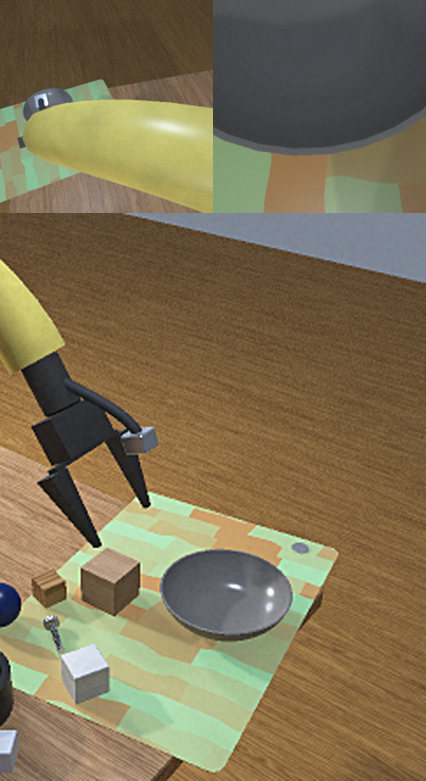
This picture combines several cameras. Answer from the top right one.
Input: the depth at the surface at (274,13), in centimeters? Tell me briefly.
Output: Looking through the camera, the surface at (274,13) is about 23.5 centimeters away.
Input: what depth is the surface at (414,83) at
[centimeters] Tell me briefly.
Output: Seen from the camera, the surface at (414,83) lies at a depth of 20.0 centimeters.
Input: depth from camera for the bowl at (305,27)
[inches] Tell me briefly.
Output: The bowl at (305,27) sits 9.1 inches from the camera.
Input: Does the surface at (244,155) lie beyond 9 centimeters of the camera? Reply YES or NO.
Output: YES.
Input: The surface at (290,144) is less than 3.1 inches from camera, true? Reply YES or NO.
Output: NO.
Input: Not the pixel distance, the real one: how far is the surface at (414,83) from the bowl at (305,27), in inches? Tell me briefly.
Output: The real-world distance between the surface at (414,83) and the bowl at (305,27) is approximately 2.8 inches.
